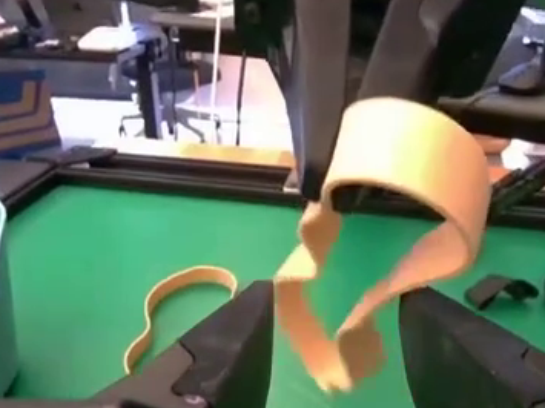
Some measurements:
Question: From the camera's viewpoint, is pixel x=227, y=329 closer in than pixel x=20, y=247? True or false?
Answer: true

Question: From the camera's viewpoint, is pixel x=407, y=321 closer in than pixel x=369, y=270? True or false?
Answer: true

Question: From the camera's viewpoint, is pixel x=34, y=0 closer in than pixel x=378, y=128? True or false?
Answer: false

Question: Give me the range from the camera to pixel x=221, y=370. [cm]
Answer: about 6.4 centimeters

